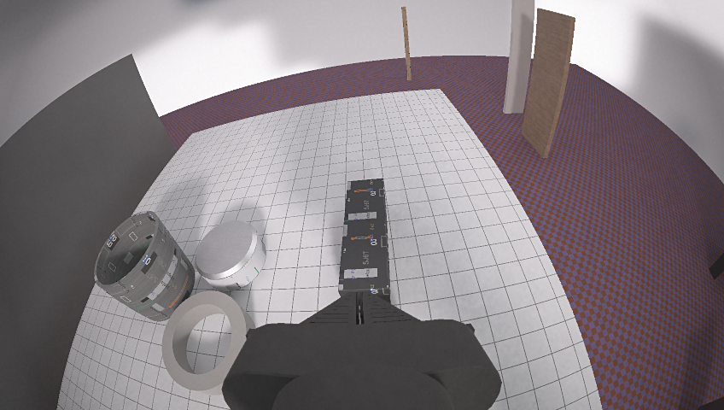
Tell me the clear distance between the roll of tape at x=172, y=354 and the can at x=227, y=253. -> 0.010 m.
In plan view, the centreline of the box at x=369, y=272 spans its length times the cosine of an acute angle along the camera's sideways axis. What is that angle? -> 89°.
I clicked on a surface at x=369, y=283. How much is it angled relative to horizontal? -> 0°.
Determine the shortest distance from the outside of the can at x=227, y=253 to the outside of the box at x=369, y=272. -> 0.100 m.
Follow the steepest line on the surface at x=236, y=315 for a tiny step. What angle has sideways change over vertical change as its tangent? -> 90°.
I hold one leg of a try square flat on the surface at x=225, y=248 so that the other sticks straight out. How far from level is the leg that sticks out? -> 90°.
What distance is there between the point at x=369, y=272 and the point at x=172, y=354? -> 0.216 m.
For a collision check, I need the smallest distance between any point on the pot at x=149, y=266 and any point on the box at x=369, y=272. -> 0.192 m.
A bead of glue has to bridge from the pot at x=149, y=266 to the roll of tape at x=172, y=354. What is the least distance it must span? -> 0.017 m.
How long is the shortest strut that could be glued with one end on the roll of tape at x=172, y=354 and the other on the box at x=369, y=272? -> 0.094 m.
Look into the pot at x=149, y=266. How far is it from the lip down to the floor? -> 0.079 m.
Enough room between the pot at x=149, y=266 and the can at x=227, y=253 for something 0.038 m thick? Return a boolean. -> False
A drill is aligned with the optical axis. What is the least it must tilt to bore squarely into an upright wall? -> 44°.
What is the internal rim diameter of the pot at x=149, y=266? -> 0.105 m.
